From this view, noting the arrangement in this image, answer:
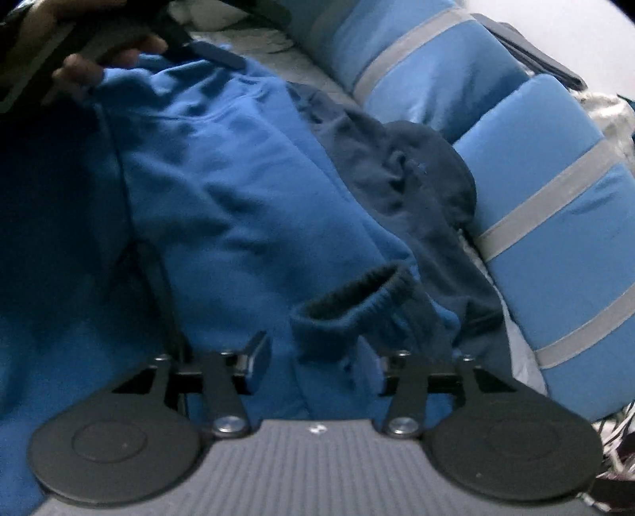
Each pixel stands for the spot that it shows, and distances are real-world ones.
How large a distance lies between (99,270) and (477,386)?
23.0 centimetres

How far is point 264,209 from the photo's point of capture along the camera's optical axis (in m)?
0.25

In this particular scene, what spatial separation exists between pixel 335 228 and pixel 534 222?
315 millimetres

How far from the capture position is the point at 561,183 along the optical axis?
0.31 m

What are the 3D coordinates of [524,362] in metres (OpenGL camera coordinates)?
(0.303, -0.135, -0.346)

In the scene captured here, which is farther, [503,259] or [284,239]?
[503,259]

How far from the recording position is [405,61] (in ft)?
1.34

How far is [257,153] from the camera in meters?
0.26

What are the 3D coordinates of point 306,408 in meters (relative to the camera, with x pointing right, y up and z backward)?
(-0.008, -0.098, -0.197)

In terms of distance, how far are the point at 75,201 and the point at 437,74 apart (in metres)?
0.52

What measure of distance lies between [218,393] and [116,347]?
147 mm

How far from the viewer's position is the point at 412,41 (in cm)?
39.0

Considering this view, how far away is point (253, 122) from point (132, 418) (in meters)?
0.30

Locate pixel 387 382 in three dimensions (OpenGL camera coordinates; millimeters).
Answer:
(22, -35, -86)

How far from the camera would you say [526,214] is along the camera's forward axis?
1.144ft

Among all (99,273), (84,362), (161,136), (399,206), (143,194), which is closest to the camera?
(84,362)

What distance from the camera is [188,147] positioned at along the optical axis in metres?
0.27

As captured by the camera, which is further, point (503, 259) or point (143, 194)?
point (503, 259)

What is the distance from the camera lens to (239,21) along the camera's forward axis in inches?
19.49

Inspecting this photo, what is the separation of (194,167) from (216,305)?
0.14 m

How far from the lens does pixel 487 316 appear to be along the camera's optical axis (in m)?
0.33

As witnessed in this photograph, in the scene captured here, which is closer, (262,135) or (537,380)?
(262,135)

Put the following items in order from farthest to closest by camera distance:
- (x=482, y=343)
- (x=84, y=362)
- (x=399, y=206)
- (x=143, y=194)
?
1. (x=399, y=206)
2. (x=482, y=343)
3. (x=143, y=194)
4. (x=84, y=362)
